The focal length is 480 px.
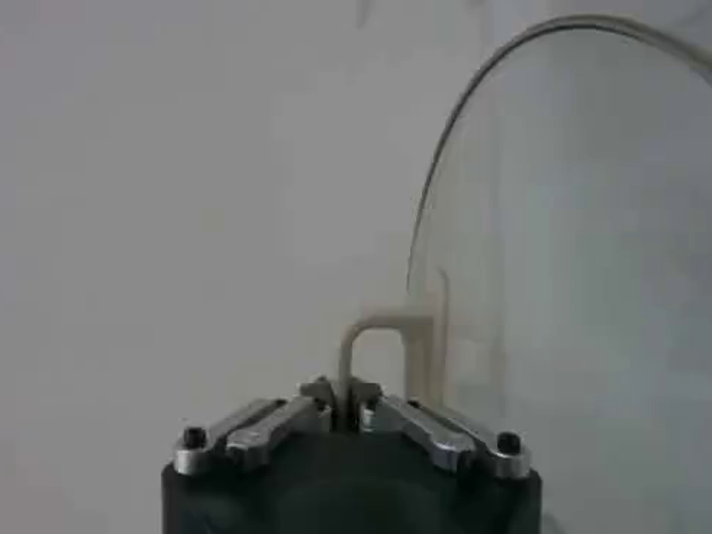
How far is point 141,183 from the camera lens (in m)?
0.43

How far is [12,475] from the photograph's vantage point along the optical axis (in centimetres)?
42.8

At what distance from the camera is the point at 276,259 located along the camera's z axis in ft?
1.47

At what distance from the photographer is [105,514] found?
443mm

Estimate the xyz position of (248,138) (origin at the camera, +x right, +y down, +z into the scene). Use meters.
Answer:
(-0.101, -0.120, 0.441)

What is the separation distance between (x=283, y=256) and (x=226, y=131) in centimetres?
12.8

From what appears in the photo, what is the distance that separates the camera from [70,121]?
1.387 feet

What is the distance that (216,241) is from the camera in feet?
1.45

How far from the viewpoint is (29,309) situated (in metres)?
0.42

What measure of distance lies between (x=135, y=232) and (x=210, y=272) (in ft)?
0.26

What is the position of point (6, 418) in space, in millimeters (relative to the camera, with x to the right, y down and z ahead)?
(-334, 145, 426)

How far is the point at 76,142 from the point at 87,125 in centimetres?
2.0

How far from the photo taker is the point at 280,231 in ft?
1.47

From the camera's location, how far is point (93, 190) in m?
0.43

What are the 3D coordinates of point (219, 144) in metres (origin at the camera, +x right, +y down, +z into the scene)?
(-0.128, -0.115, 0.439)

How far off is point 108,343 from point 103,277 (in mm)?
62

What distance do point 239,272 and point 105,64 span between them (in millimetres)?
230

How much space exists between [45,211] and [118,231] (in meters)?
0.07
